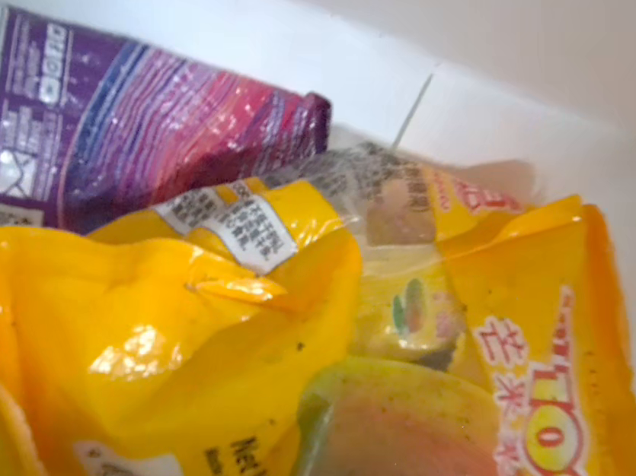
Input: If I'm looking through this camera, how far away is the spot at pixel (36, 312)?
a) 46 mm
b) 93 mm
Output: b)
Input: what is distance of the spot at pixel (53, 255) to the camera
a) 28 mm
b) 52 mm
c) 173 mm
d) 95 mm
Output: d)
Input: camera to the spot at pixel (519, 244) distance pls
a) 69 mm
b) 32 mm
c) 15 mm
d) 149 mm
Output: d)
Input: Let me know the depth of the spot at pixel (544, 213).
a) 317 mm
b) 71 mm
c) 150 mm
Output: c)
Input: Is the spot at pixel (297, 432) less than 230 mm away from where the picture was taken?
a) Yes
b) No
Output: a)
